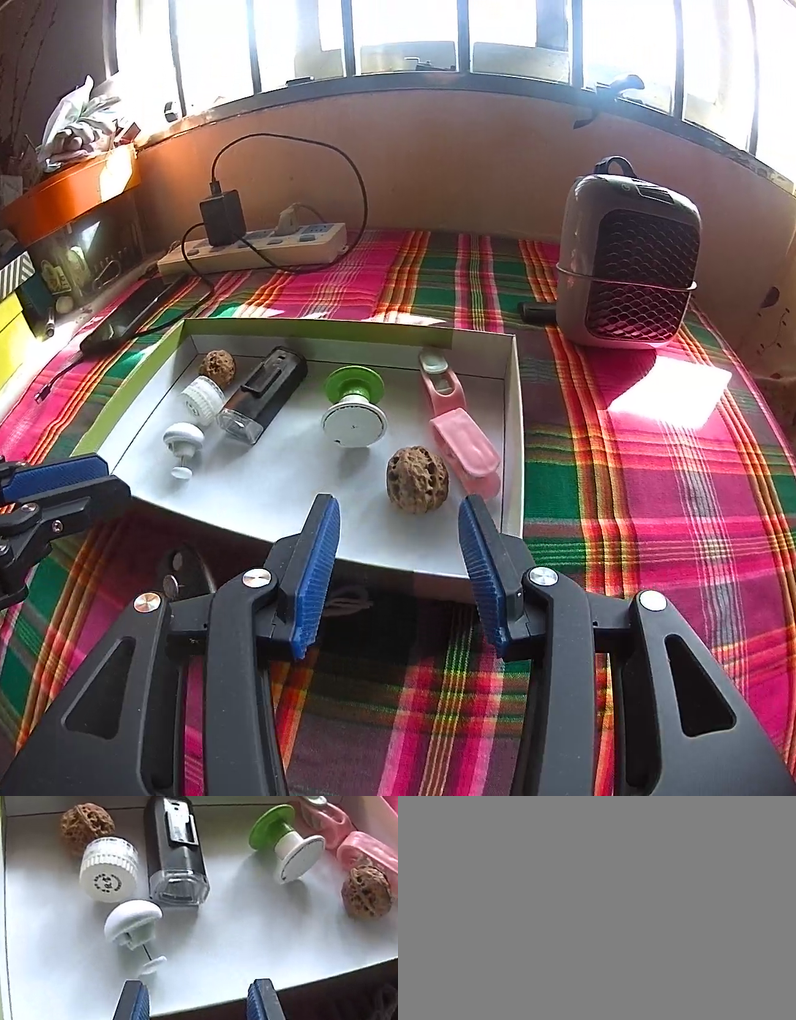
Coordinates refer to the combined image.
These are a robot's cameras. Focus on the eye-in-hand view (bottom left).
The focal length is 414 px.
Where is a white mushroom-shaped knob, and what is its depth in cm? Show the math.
Location: (133, 921)
Opposite edges: (126, 948), (162, 914)
Apparent span = √((162 - 126)² + (948 - 914)²) = 50 px
Physical span ≈ 2.1 cm
Distance from the camera = focal length · physical span / apparent span = 414 · 2.1 / 50 = 17.4 cm
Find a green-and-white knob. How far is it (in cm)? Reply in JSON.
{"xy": [288, 844], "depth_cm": 21.9}
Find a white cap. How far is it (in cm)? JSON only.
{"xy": [109, 875], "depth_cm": 18.4}
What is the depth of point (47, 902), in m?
0.189
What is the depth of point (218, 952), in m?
0.194
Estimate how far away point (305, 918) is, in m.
0.220
